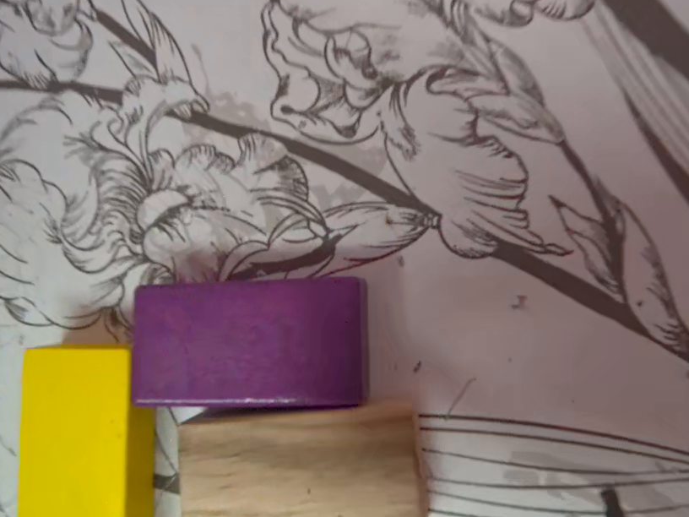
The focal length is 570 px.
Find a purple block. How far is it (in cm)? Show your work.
Position in the image: (258, 341)
Edges: (132, 346), (365, 341)
Apparent size = √((365 − 132)² + (346 − 341)²) = 233 px
Actual size ≈ 6.1 cm
Depth = focal length × actual size ÷ apparent size = 570 × 6.1 ÷ 233 = 14.9 cm
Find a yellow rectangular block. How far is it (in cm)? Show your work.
Position in the image: (84, 429)
Edges: (19, 475), (152, 479)
Apparent size = √((152 − 19)² + (479 − 475)²) = 133 px
Actual size ≈ 3.3 cm
Depth = focal length × actual size ÷ apparent size = 570 × 3.3 ÷ 133 = 14.1 cm
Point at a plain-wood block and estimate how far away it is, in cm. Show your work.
Position in the image: (303, 479)
Edges: (180, 484), (420, 472)
Apparent size = √((420 − 180)² + (484 − 472)²) = 240 px
Actual size ≈ 6.0 cm
Depth = focal length × actual size ÷ apparent size = 570 × 6.0 ÷ 240 = 14.2 cm
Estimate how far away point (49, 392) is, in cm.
14.8
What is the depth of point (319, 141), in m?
0.159
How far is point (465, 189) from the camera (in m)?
0.152
